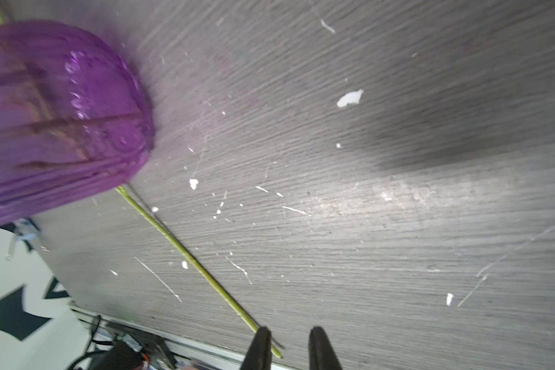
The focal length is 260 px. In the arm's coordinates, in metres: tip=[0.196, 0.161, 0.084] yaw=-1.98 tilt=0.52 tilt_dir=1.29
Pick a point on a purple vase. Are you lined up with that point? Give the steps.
Purple vase: at (46, 124)
Where the gripper would land: (354, 223)
Gap right in the image ≈ -0.170 m
Gap up in the image ≈ 0.046 m
Image right, in the arm's axes = (cos(yaw), sin(yaw)) = (cos(-1.98), sin(-1.98)) = (-0.398, -0.917)
Image up, in the arm's axes = (-sin(yaw), cos(yaw)) = (0.917, -0.398)
Move = gap right * image right + gap up * image up = -0.170 * (-0.398, -0.917) + 0.046 * (0.917, -0.398) = (0.110, 0.138) m
Target = tip + move = (0.196, 0.161) + (0.110, 0.138) = (0.306, 0.299) m
Distance to move = sqrt(0.110^2 + 0.138^2) = 0.176 m
Lined up (within 0.02 m)? 0.176 >= 0.02, so no
